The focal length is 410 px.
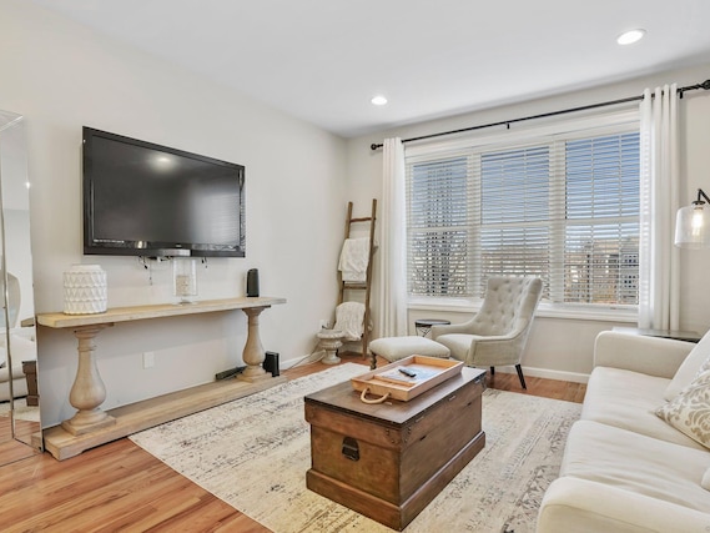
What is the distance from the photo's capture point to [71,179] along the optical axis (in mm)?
2673

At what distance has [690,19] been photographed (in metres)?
2.47

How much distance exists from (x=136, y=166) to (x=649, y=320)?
4039mm

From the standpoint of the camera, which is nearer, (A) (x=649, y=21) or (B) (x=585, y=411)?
(B) (x=585, y=411)

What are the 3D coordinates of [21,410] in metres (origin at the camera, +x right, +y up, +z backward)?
(-1.90, -0.82, -2.41)

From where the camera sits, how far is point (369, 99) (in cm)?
384

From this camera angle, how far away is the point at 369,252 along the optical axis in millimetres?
4715

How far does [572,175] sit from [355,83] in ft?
7.10

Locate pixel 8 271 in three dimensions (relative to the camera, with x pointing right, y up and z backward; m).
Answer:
(-1.94, -0.03, -2.37)

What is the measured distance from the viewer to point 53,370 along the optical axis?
2600 mm

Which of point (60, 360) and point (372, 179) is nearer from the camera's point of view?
point (60, 360)

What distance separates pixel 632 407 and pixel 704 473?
0.59 meters

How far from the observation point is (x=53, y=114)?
8.52ft

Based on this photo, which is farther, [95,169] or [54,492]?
[95,169]

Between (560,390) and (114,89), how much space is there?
410cm

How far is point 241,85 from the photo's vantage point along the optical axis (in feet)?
11.8

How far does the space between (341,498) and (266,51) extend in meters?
2.92

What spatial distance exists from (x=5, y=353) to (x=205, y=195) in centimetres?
163

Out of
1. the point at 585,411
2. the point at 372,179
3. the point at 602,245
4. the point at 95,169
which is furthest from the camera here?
the point at 372,179

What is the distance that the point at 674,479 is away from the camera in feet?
3.76

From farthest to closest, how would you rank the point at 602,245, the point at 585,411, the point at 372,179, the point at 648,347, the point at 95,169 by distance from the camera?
the point at 372,179, the point at 602,245, the point at 95,169, the point at 648,347, the point at 585,411

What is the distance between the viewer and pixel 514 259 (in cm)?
400

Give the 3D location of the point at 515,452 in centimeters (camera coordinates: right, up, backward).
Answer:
(89, -103, -222)
